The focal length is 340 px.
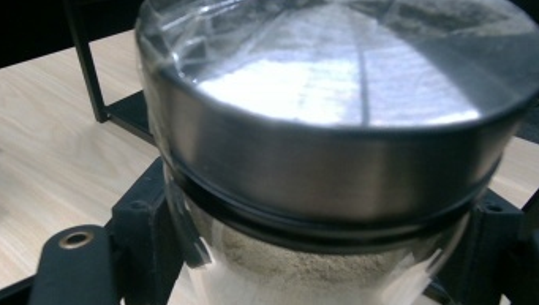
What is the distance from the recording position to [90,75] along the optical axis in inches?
13.40

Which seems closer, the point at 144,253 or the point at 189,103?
the point at 189,103

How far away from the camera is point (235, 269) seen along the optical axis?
0.064 meters

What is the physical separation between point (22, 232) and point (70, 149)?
102 mm

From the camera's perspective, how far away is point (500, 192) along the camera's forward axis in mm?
334

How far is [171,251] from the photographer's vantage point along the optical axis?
79 millimetres

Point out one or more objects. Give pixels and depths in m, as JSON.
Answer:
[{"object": "jar", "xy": [345, 109], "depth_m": 0.044}]

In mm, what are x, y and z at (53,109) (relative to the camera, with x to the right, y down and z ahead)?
(-245, -48, 385)

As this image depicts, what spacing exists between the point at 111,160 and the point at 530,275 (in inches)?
13.02

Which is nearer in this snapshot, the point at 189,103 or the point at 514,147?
the point at 189,103

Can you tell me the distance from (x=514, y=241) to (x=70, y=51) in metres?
0.582

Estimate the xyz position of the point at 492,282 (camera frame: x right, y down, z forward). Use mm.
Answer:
(48, 28, 74)

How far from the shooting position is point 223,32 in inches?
2.17

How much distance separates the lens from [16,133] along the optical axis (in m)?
0.346

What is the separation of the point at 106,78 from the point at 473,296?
47.7 centimetres

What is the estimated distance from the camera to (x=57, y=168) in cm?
31.3

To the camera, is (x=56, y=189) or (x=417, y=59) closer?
(x=417, y=59)

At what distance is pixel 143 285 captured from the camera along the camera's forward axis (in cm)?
7.3
